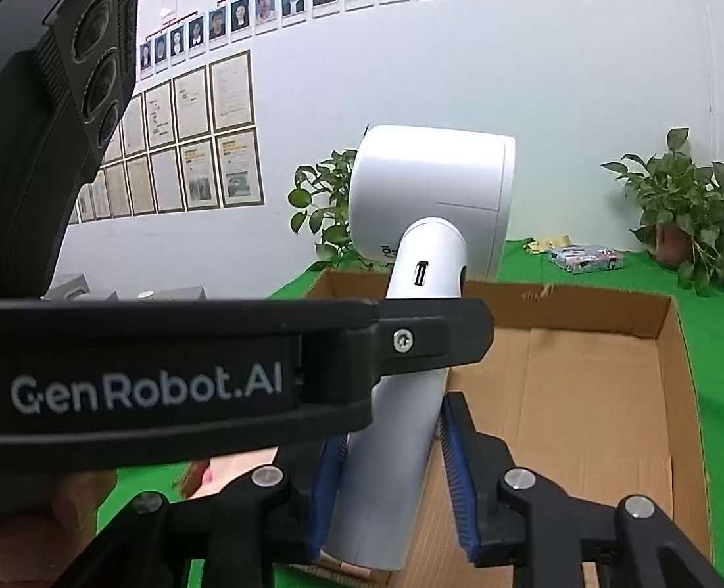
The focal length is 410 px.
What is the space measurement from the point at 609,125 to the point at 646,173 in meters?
0.18

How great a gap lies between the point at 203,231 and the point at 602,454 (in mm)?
1719

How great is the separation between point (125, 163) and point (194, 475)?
1.97 metres

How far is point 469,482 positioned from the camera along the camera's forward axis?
81mm

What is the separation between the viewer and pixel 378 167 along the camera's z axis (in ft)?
0.46

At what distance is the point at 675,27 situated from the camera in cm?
70.9

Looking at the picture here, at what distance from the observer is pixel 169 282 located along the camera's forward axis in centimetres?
190.2

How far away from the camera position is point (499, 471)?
83mm

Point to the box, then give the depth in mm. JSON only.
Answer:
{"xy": [679, 397], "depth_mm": 301}

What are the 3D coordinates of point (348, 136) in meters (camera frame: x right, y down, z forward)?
(-0.050, -0.523, 1.278)

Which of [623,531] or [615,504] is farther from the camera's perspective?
[615,504]

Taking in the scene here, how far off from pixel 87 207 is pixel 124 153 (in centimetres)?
56.6

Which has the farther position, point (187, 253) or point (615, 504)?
point (187, 253)

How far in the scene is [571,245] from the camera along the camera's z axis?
1044 mm

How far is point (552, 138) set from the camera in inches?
40.41

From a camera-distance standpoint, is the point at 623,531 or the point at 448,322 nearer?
the point at 623,531

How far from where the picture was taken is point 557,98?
0.97 metres

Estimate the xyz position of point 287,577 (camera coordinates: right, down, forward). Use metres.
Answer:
(-0.068, 0.239, 0.277)
